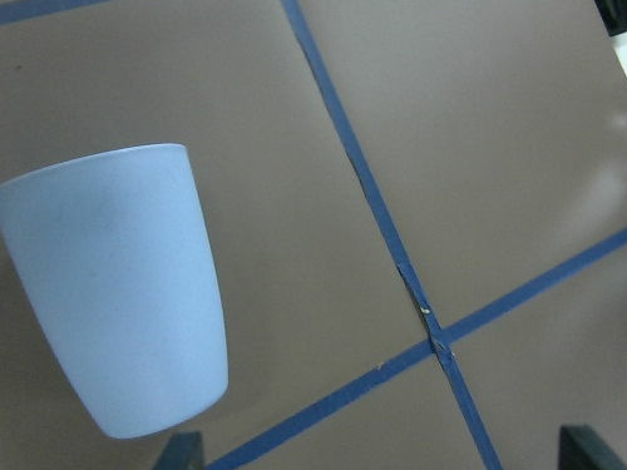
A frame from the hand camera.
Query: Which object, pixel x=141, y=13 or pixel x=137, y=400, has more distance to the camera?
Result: Pixel x=141, y=13.
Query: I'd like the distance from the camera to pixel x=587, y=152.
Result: 400 millimeters.
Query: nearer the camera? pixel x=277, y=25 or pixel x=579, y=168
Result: Pixel x=277, y=25.
